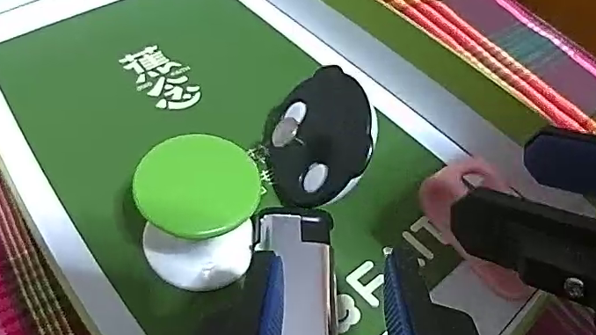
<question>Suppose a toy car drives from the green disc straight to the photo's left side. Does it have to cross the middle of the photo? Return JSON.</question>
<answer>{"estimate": "no"}</answer>
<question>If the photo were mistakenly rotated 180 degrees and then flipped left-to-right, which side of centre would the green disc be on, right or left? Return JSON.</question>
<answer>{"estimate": "left"}</answer>
